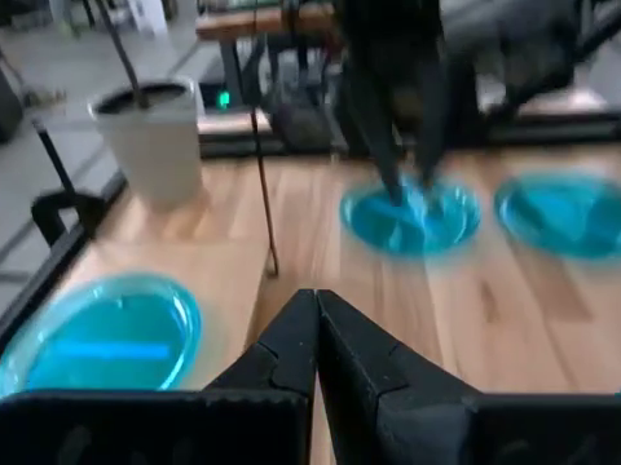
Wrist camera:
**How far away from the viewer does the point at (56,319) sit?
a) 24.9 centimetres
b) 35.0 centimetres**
b)

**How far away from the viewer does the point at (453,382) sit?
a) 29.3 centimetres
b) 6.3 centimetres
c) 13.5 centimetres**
b)

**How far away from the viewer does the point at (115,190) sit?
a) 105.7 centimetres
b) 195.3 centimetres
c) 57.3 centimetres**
c)

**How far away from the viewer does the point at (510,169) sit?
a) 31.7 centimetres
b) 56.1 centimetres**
b)

